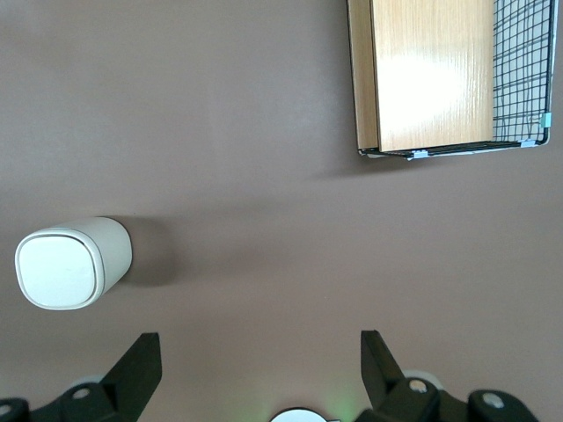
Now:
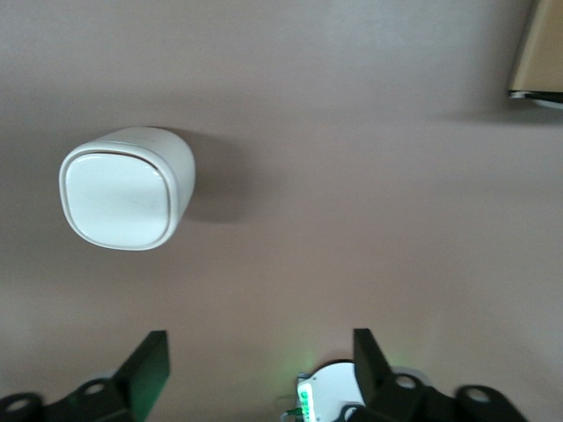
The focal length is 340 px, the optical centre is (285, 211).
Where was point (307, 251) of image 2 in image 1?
[234, 302]
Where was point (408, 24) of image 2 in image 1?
[266, 118]
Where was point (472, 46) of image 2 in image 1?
[318, 124]
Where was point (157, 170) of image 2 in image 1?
[83, 244]
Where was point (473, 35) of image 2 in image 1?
[316, 117]
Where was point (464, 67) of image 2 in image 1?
[317, 139]
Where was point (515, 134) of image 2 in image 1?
[375, 180]
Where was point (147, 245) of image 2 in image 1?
[81, 303]
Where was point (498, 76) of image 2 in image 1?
[345, 142]
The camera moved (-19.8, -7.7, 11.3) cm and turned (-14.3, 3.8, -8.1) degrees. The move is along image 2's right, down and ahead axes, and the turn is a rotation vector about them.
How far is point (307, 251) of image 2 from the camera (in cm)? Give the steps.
Match in image 1: (234, 302)
Lens distortion: small
Without the rotation = (234, 302) rotated by (14.3, -3.8, 8.1) degrees = (206, 206)
Parallax in x = 206 - 307 = -101 px
Pixels from centre = 206 - 285 = -79 px
Depth = (focal length × move right - pixels from centre × move ahead) / parallax = (340 × (-19.8) - (-79) × 11.3) / (-101) = (-6732 - (-892.7)) / (-101) = -5839.3 / (-101) = 57.8 cm
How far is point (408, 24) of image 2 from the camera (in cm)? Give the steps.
Match in image 1: (266, 118)
Lens distortion: small
Without the rotation = (266, 118) rotated by (14.3, -3.8, 8.1) degrees = (261, 14)
Parallax in x = 261 - 408 = -147 px
Pixels from centre = 261 - 285 = -24 px
Depth = (focal length × move right - pixels from centre × move ahead) / parallax = (340 × (-19.8) - (-24) × 11.3) / (-147) = (-6732 - (-271.2)) / (-147) = -6460.8 / (-147) = 44.0 cm
